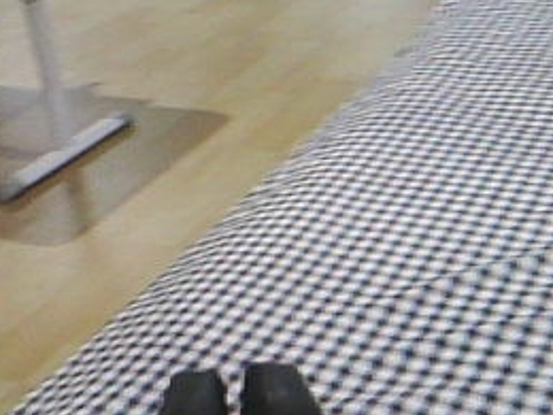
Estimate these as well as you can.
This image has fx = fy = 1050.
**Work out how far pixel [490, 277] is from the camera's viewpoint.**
approx. 3.3 feet

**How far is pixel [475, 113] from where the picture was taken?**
approx. 4.5 feet

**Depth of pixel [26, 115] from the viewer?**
approx. 9.8 feet

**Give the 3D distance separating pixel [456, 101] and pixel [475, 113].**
approx. 0.2 feet

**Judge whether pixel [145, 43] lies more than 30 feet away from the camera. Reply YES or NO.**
NO

